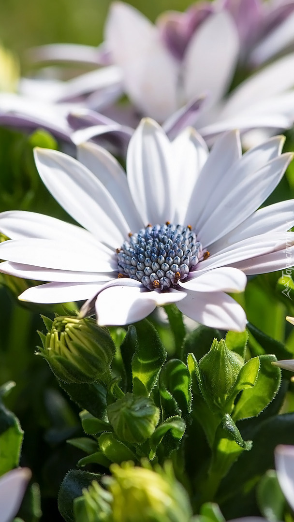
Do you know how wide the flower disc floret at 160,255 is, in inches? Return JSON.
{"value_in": 0.6}

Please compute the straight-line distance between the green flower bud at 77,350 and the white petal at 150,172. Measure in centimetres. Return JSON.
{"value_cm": 4.9}

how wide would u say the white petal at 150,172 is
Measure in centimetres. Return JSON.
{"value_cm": 0.8}

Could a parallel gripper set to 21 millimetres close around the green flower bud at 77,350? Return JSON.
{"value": true}

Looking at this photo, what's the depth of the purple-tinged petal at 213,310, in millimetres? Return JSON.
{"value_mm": 141}

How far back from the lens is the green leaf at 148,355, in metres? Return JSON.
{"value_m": 0.149}

